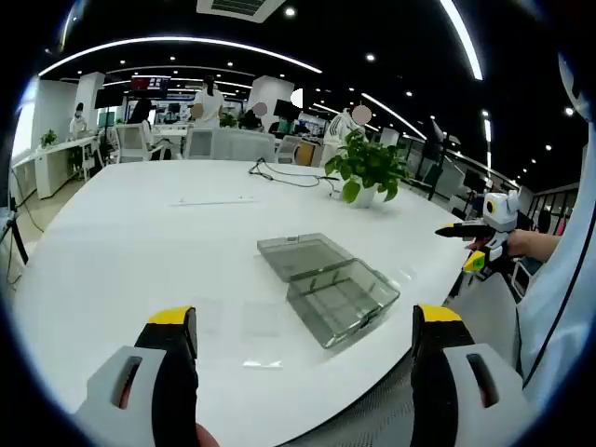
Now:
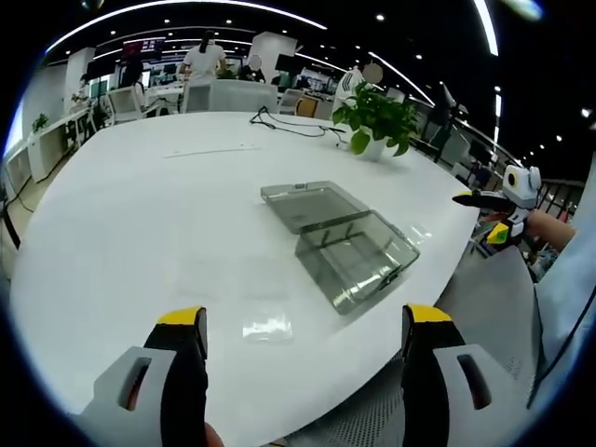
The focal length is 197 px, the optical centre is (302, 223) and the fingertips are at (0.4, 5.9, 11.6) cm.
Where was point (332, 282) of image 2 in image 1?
[318, 322]
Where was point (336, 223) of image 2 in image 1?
[323, 272]
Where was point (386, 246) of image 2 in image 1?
[371, 289]
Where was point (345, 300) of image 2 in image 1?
[330, 337]
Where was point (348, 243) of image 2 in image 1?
[335, 288]
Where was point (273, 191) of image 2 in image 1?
[268, 244]
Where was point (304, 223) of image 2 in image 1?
[294, 273]
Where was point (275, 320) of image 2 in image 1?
[267, 354]
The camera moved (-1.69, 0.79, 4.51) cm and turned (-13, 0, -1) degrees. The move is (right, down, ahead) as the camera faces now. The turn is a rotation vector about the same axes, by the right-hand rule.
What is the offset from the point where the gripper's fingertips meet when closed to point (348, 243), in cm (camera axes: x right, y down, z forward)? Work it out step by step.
In image 1: (335, 288)
Lens distortion: small
Corrected for the turn = (335, 288) rotated by (13, 0, 1) degrees = (333, 242)
Disparity in x = 333 − 348 = -15 px
Pixels from centre = 333 − 302 = 31 px
Depth = (focal length × move right − pixels from centre × move ahead) / disparity = (197 × (-1.69) − 31 × 4.51) / (-15) = (-332.93 − 139.81) / (-15) = -472.74 / (-15) = 31.5 cm
Right of the camera ≈ 7.5 cm
Down from the camera ≈ 3.3 cm
From the fingertips = (right, down, depth) − fingertips = (7.5, 3.3, 31.5) − (0.4, 5.9, 11.6) = (7.1, -2.6, 19.9) cm
Between the fingers? no
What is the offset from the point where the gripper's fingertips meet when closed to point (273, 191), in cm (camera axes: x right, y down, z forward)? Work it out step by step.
In image 1: (268, 244)
Lens distortion: small
Corrected for the turn = (268, 244) rotated by (13, 0, 1) degrees = (268, 199)
Disparity in y = 199 − 191 = 8 px, too small to triangulate
Estimated depth ≈ 32.6 cm
Right of the camera = (x − centre x) × depth / focal length = (273 − 302) × 32.6 / 197 = -4.8 cm
Down from the camera = (y − centre y) × depth / focal length = (191 − 223) × 32.6 / 197 = -5.3 cm
From the fingertips = (right, down, depth) − fingertips = (-4.8, -5.3, 32.6) − (0.4, 5.9, 11.6) = (-5.2, -11.2, 21.0) cm
Between the fingers? no
